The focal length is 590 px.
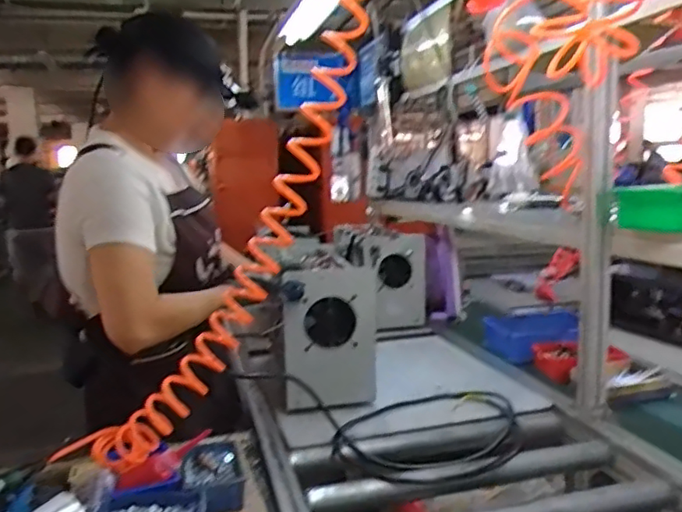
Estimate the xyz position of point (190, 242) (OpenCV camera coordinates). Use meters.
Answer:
(-0.283, -0.026, 1.115)

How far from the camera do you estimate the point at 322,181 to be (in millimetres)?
2431

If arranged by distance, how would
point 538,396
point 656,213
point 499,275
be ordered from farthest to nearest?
1. point 499,275
2. point 538,396
3. point 656,213

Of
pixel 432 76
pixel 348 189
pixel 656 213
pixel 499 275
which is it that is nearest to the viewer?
pixel 656 213

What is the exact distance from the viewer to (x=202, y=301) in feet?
3.236

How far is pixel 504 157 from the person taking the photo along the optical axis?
2182 mm

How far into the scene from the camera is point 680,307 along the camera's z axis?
185.0cm

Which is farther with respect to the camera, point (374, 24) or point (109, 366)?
point (374, 24)

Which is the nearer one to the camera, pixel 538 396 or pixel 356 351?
pixel 356 351

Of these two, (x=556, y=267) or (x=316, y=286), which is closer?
(x=316, y=286)

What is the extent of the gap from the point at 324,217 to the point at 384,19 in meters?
0.835

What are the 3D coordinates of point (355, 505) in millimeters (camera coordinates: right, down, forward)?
(25, 430, 1025)

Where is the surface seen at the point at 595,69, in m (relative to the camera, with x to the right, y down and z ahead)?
(0.495, -0.363, 1.154)

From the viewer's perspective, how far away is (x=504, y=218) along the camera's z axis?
1.691 meters

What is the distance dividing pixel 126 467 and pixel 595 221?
37.29 inches

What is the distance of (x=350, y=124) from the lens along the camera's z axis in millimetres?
2533

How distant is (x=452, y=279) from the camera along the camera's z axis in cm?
212.7

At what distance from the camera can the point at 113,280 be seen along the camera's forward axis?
1.074 m

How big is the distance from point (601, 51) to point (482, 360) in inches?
32.83

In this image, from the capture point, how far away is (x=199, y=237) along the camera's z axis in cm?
112.6

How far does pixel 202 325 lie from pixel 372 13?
1.386m

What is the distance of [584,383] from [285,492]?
64.2 cm

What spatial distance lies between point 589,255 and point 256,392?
0.799 metres
